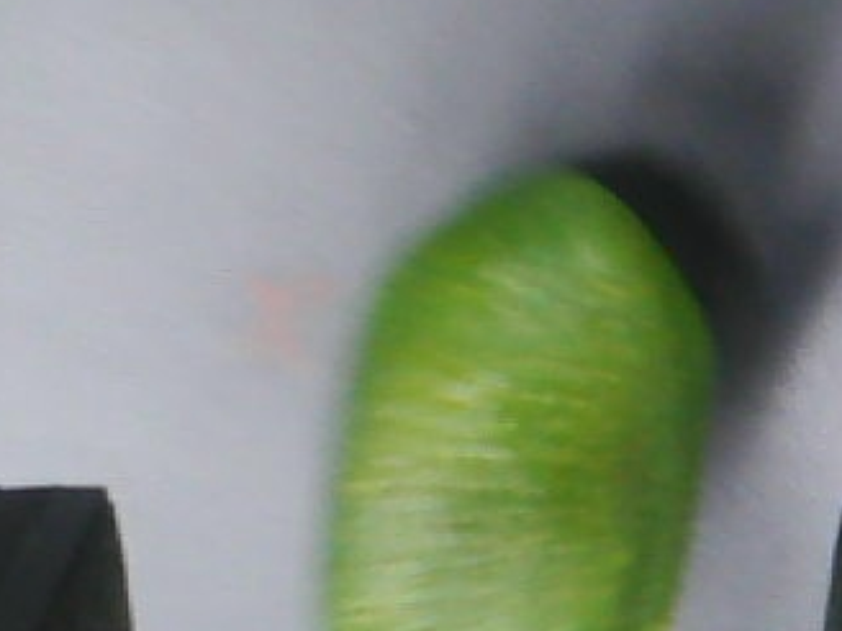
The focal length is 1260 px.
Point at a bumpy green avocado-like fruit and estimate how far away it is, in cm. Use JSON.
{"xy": [532, 391], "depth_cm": 14.1}
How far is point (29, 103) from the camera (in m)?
0.18
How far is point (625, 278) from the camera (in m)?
0.15
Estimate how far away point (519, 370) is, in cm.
14.1
